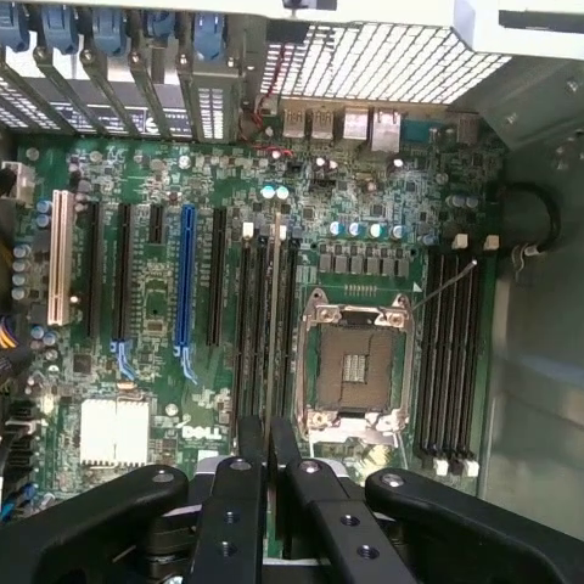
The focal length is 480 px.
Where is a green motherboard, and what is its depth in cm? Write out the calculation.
Location: (206, 248)
Edges: (13, 311), (490, 305)
Apparent size = sqrt((490 - 13)**2 + (311 - 305)**2) = 477 px
Real size ~ 31.7 cm
Depth = focal length * real size / apparent size = 480 * 31.7 / 477 = 31.9 cm
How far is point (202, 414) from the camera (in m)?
0.32
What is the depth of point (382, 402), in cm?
32.0
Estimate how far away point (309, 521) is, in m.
0.09
